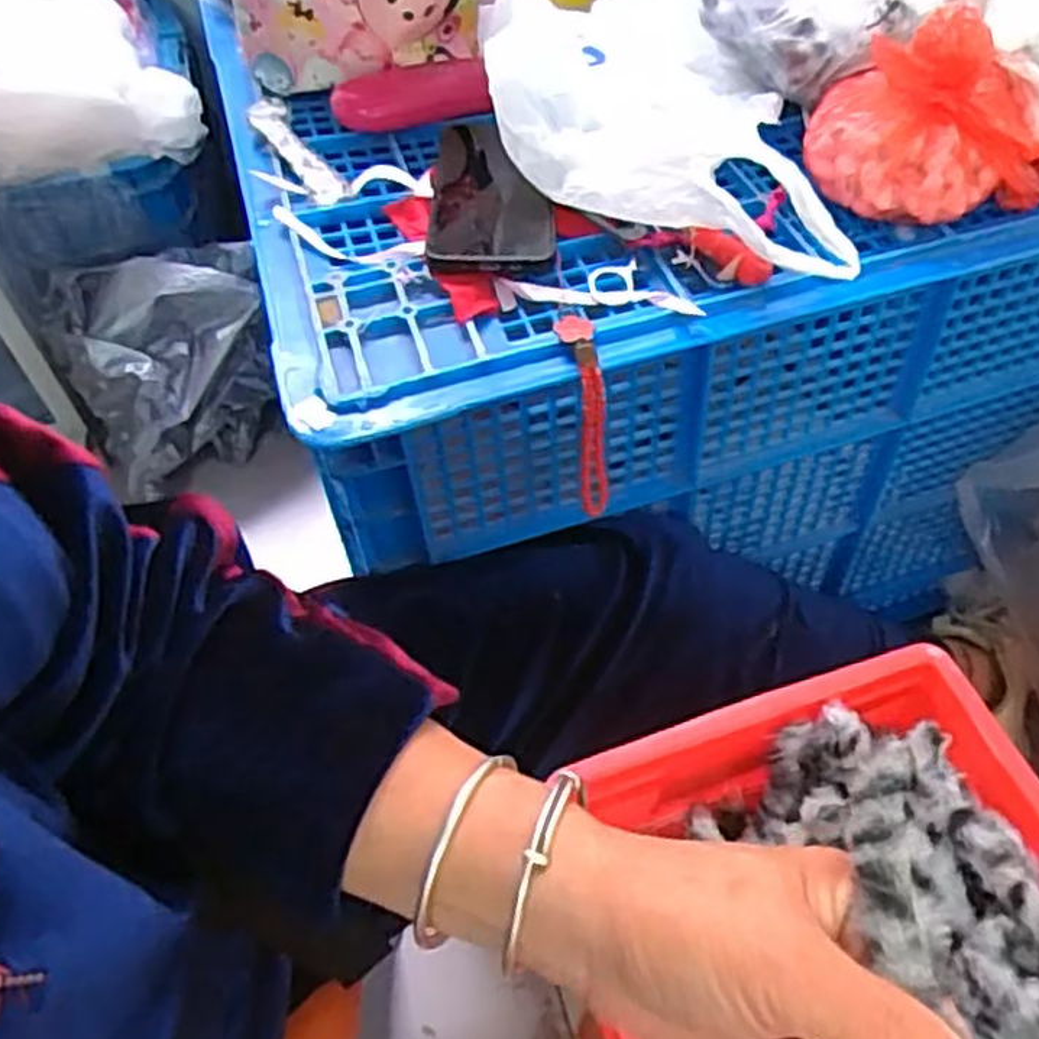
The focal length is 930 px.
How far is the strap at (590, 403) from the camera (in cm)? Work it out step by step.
Edges: (573, 313), (602, 513)
Physical size ≈ 12.3 cm
Apparent size = √((602 - 573)² + (513 - 313)²) = 202 px
Distance = focal length · physical size / apparent size = 930 · 12.3 / 202 = 56.6 cm
